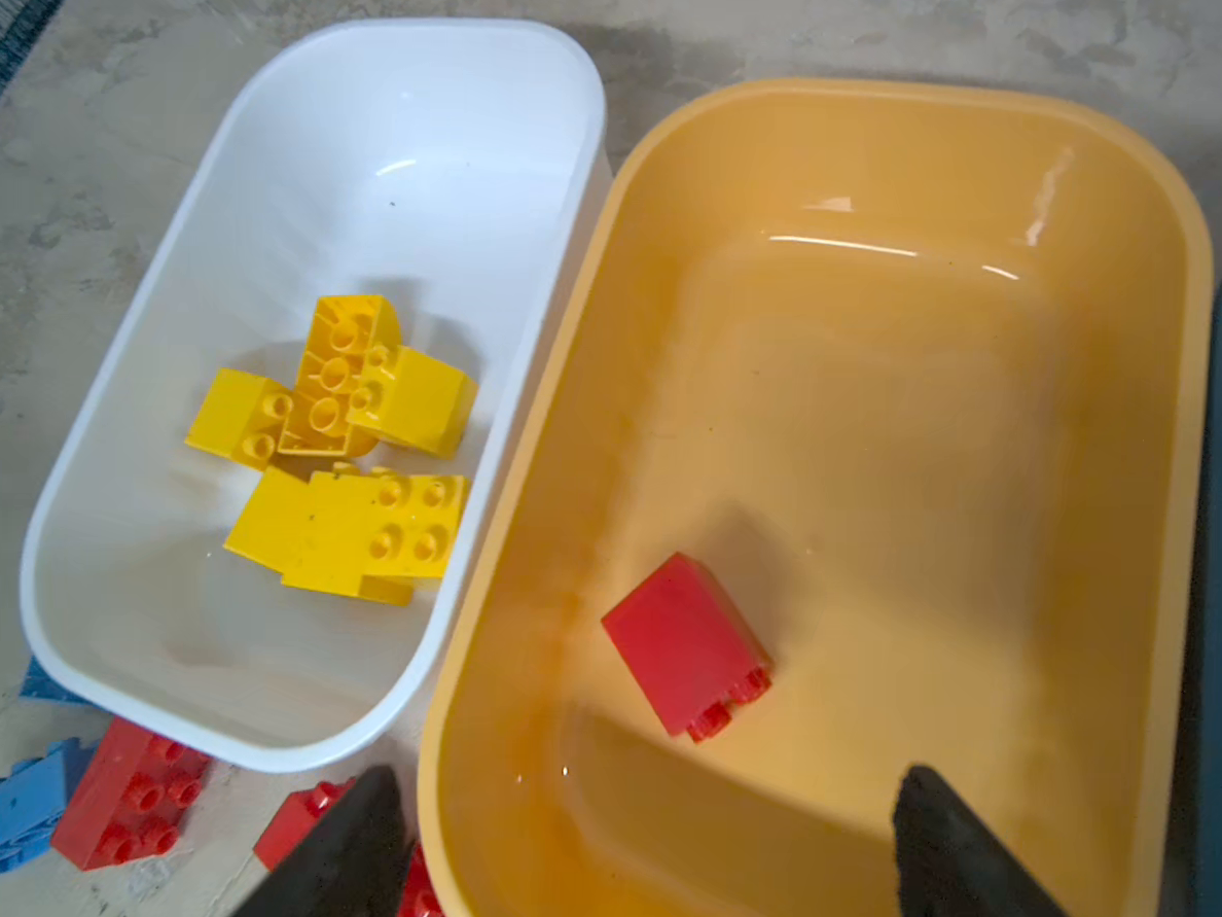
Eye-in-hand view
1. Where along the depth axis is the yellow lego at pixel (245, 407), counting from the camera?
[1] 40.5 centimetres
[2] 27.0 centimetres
2
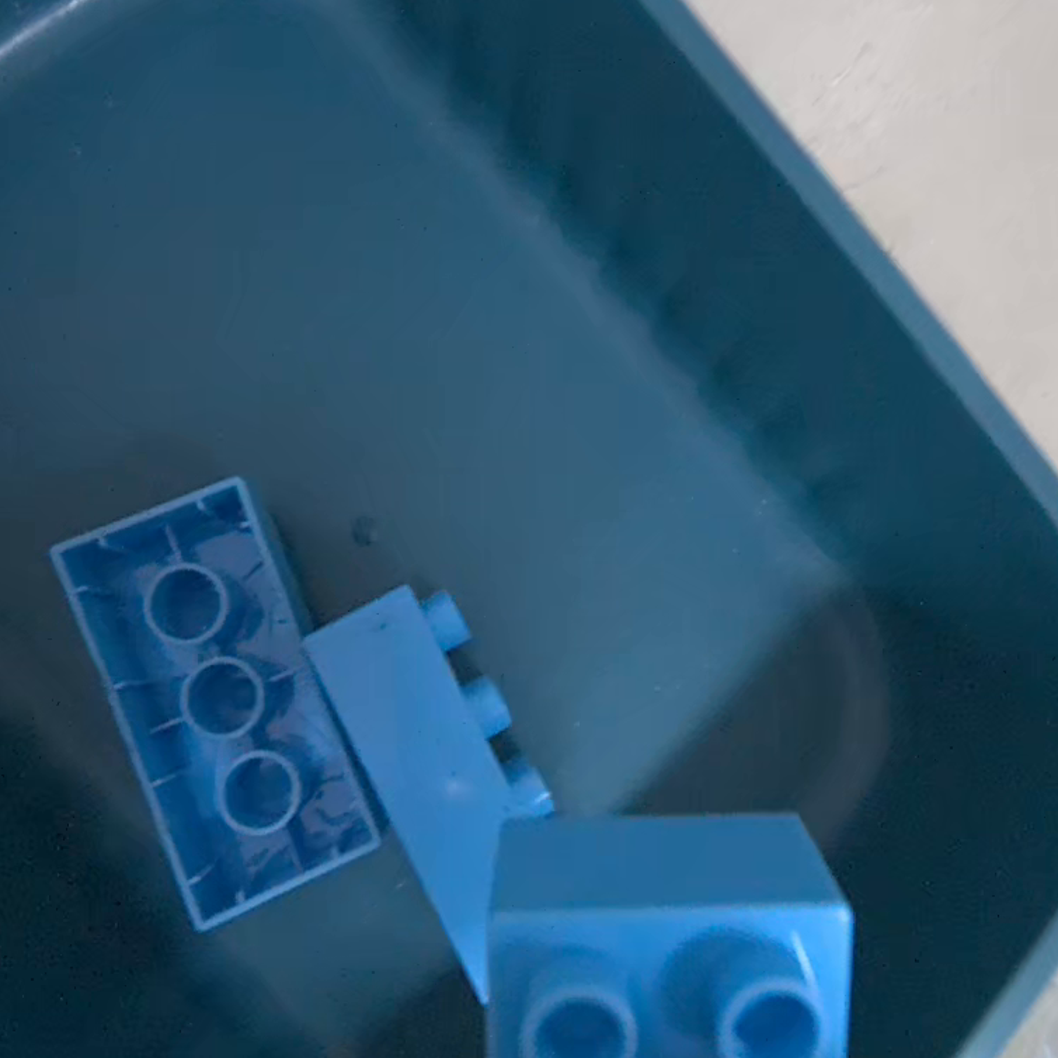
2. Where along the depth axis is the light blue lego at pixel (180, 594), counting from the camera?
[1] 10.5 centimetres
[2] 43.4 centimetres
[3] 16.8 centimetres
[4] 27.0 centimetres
3
